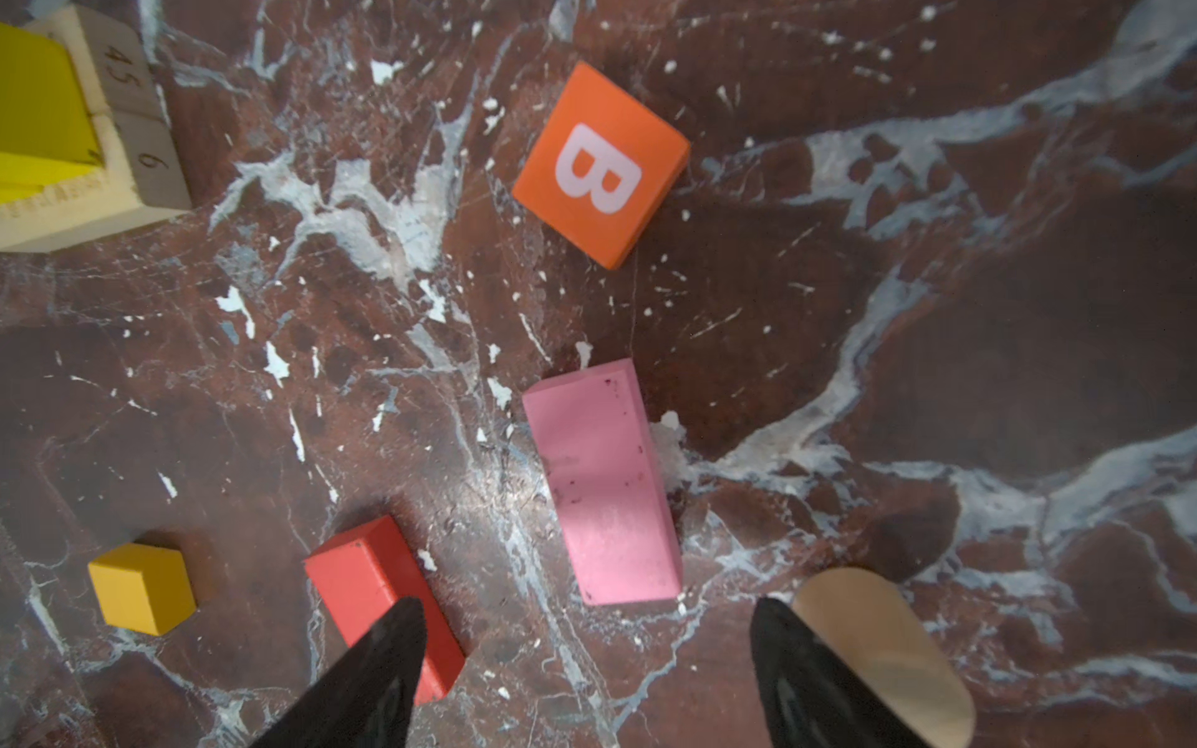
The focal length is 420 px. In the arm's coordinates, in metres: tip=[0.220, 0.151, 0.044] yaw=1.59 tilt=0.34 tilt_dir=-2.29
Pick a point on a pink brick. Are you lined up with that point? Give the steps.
Pink brick: pixel (602, 482)
Spot straight below the gripper: (601, 549)
Offset right in the picture ≈ 0.000 m
Offset up in the picture ≈ 0.019 m
Picture right, in the arm's axes = (cos(yaw), sin(yaw)) = (cos(1.59), sin(1.59)) = (-0.019, 1.000)
Picture up, in the arm's axes = (-sin(yaw), cos(yaw)) = (-1.000, -0.019)
Move = offset right × picture right + offset up × picture up = 0.000 × (-0.019, 1.000) + 0.019 × (-1.000, -0.019) = (-0.019, 0.000) m
Goal = tip + move = (0.220, 0.151) + (-0.019, 0.000) = (0.201, 0.151) m
Length of the move = √((-0.019)² + 0.000²) = 0.019 m
Lined up (within 0.02 m)? 0.019 < 0.02, so yes
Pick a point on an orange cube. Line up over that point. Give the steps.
Orange cube: pixel (599, 163)
Spot straight below the gripper: (601, 549)
Offset right in the picture ≈ 0.000 m
Offset up in the picture ≈ 0.092 m
Picture right, in the arm's axes = (cos(yaw), sin(yaw)) = (cos(1.59), sin(1.59)) = (-0.019, 1.000)
Picture up, in the arm's axes = (-sin(yaw), cos(yaw)) = (-1.000, -0.019)
Move = offset right × picture right + offset up × picture up = 0.000 × (-0.019, 1.000) + 0.092 × (-1.000, -0.019) = (-0.092, -0.002) m
Goal = tip + move = (0.220, 0.151) + (-0.092, -0.002) = (0.128, 0.149) m
Length of the move = √((-0.092)² + (-0.002)²) = 0.092 m
Lined up before moving (within 0.02 m)? 0.092 ≥ 0.02, so no
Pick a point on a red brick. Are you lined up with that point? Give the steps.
Red brick: pixel (376, 583)
Spot straight below the gripper: (601, 549)
Offset right in the picture ≈ -0.074 m
Offset up in the picture ≈ -0.024 m
Picture right, in the arm's axes = (cos(yaw), sin(yaw)) = (cos(1.59), sin(1.59)) = (-0.019, 1.000)
Picture up, in the arm's axes = (-sin(yaw), cos(yaw)) = (-1.000, -0.019)
Move = offset right × picture right + offset up × picture up = -0.074 × (-0.019, 1.000) + (-0.024) × (-1.000, -0.019) = (0.025, -0.074) m
Goal = tip + move = (0.220, 0.151) + (0.025, -0.074) = (0.245, 0.077) m
Length of the move = √(0.025² + (-0.074)²) = 0.078 m
Lined up (within 0.02 m)? 0.078 ≥ 0.02, so no
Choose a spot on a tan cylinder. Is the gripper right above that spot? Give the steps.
Tan cylinder: pixel (884, 653)
Spot straight below the gripper: (601, 549)
Offset right in the picture ≈ 0.066 m
Offset up in the picture ≈ -0.004 m
Picture right, in the arm's axes = (cos(yaw), sin(yaw)) = (cos(1.59), sin(1.59)) = (-0.019, 1.000)
Picture up, in the arm's axes = (-sin(yaw), cos(yaw)) = (-1.000, -0.019)
Move = offset right × picture right + offset up × picture up = 0.066 × (-0.019, 1.000) + (-0.004) × (-1.000, -0.019) = (0.003, 0.066) m
Goal = tip + move = (0.220, 0.151) + (0.003, 0.066) = (0.223, 0.217) m
Length of the move = √(0.003² + 0.066²) = 0.066 m
Lined up (within 0.02 m)? 0.066 ≥ 0.02, so no
